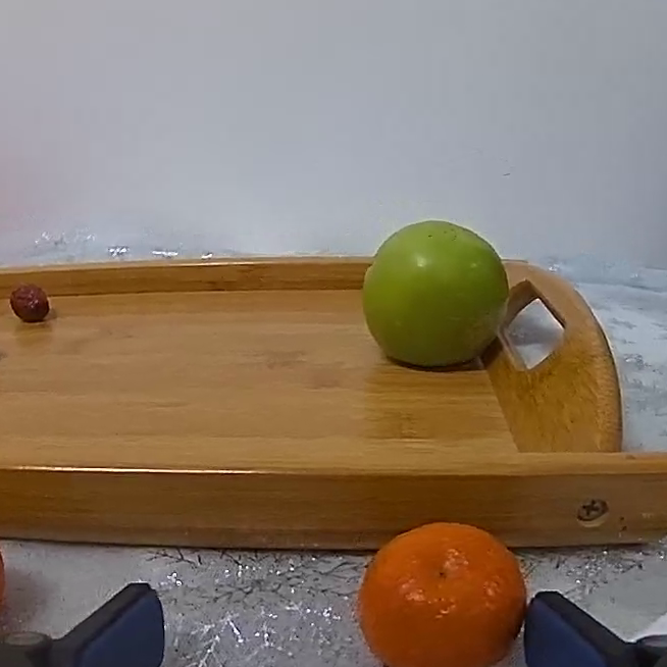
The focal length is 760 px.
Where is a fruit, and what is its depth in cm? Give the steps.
Location: (444, 592)
Endpoints: (362, 629), (521, 574)
Span in pixels = √((521 − 362)² + (629 − 574)²) = 168 px
Real span ≈ 3.6 cm
Depth = focal length × real span / span in pixels = 760 × 3.6 / 168 = 16.3 cm
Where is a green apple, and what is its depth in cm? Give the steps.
Location: (432, 288)
Endpoints: (434, 221), (434, 367)
Span in pixels = 367 − 221 = 146 px
Real span ≈ 5.8 cm
Depth = focal length × real span / span in pixels = 760 × 5.8 / 146 = 30.2 cm
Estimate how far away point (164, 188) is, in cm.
71.6
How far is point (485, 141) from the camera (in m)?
0.693
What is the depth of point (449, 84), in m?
0.673
